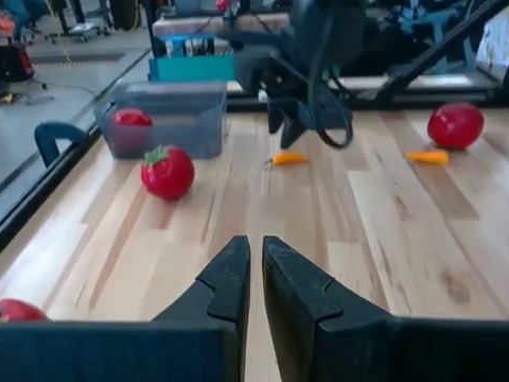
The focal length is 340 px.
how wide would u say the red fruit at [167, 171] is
6.5 centimetres
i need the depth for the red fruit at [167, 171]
41.4 centimetres
